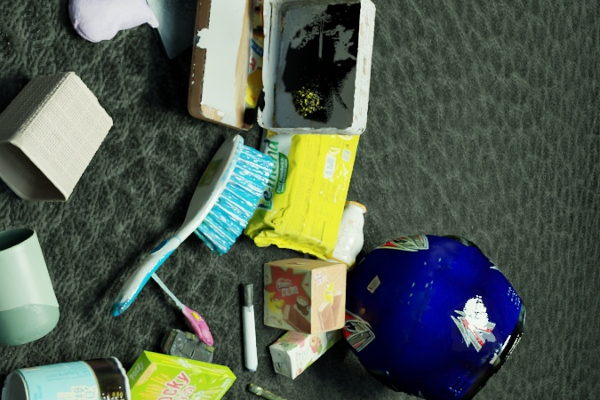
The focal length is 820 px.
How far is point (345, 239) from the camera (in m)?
1.219
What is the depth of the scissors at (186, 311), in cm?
105.4
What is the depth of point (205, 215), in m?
1.012
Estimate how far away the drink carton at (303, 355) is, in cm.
123.8
